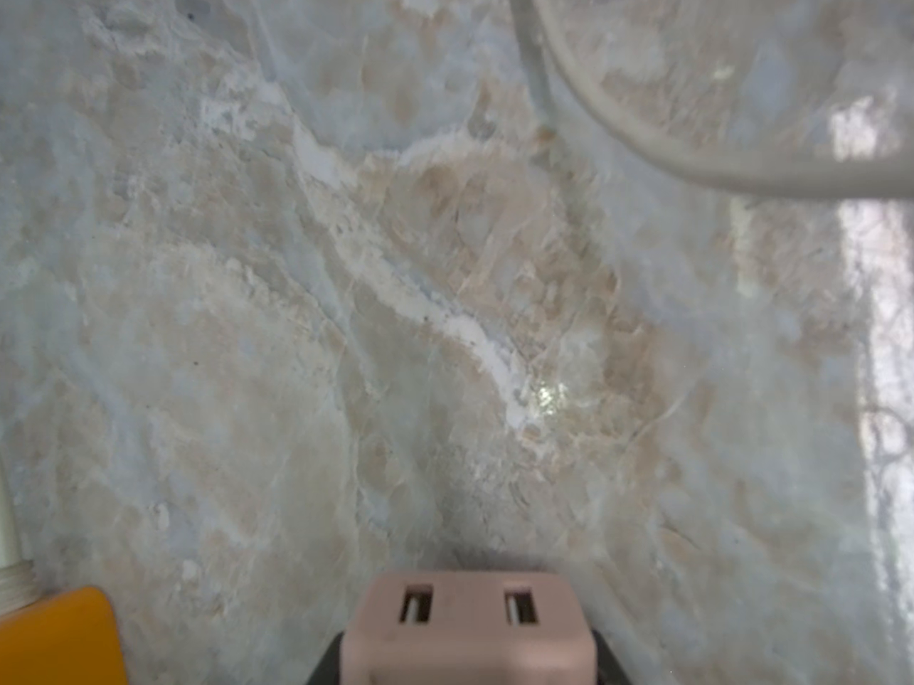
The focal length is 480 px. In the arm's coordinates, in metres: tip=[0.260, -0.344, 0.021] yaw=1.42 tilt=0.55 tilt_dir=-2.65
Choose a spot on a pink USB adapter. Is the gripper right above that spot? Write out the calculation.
Pink USB adapter: pixel (464, 656)
Where the gripper would land: (469, 651)
Error right in the image ≈ 0.008 m
Error up in the image ≈ 0.013 m
Image right, in the arm's axes = (cos(yaw), sin(yaw)) = (cos(1.42), sin(1.42)) = (0.150, 0.989)
Image up, in the arm's axes = (-sin(yaw), cos(yaw)) = (-0.989, 0.150)
Move = error right × image right + error up × image up = 0.008 × (0.150, 0.989) + 0.013 × (-0.989, 0.150) = (-0.012, 0.010) m
Goal = tip + move = (0.260, -0.344) + (-0.012, 0.010) = (0.248, -0.334) m
Length of the move = √((-0.012)² + 0.010²) = 0.016 m
Lined up (within 0.02 m)? 0.016 < 0.02, so yes
